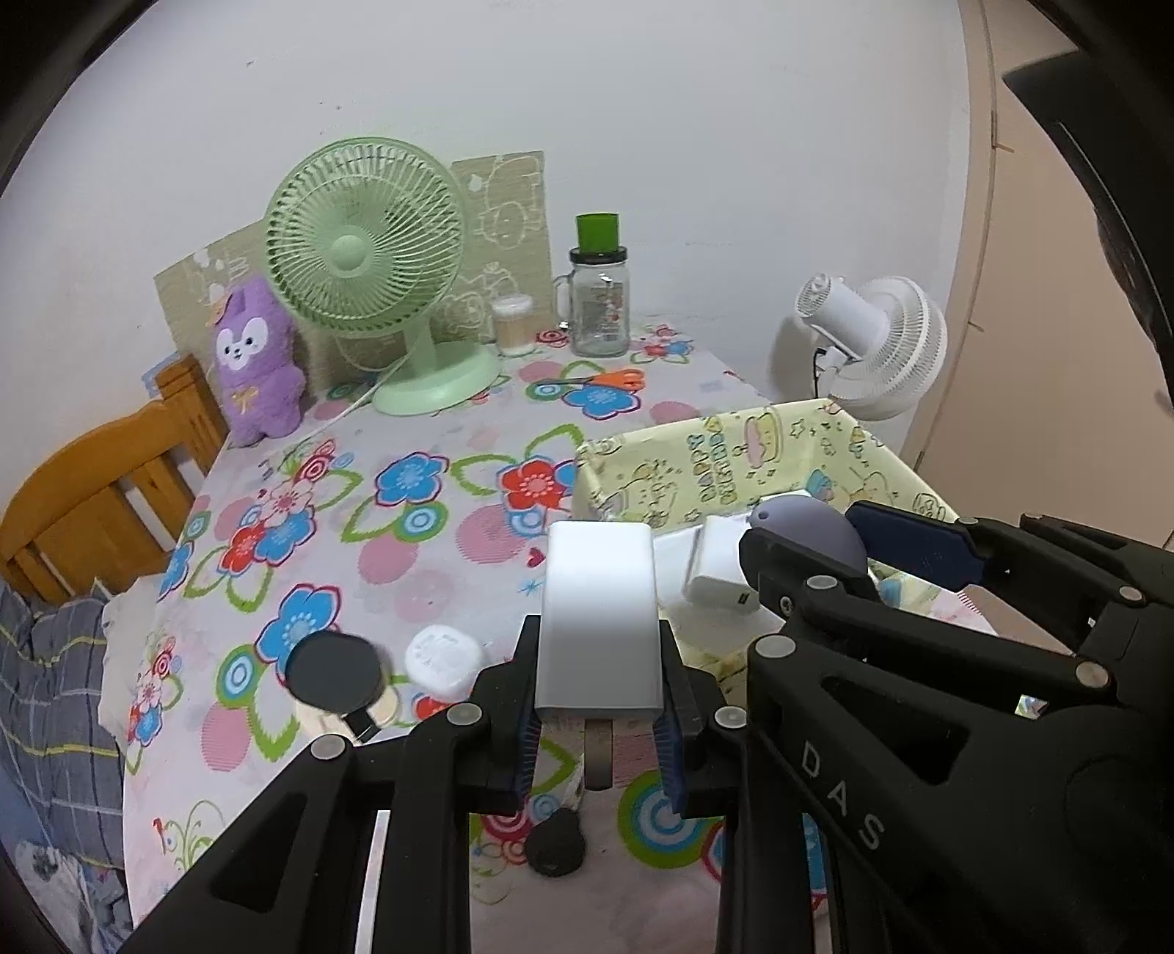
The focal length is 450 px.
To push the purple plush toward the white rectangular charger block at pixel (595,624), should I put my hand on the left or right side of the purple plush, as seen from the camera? Left
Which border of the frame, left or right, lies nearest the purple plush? Left
